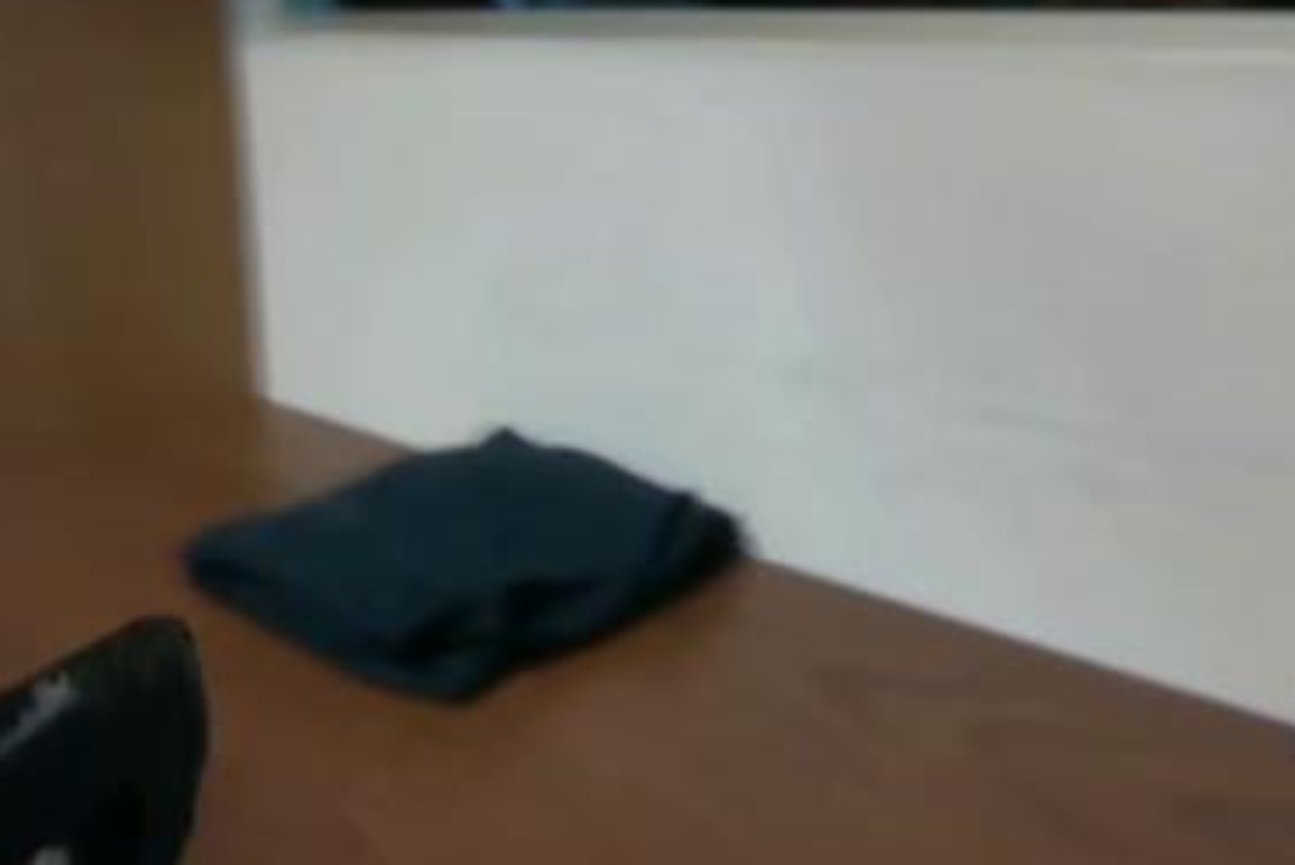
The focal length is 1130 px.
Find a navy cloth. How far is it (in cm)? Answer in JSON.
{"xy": [460, 567], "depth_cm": 67.7}
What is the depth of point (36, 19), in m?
0.92
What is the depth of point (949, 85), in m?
0.65
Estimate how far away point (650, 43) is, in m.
0.77
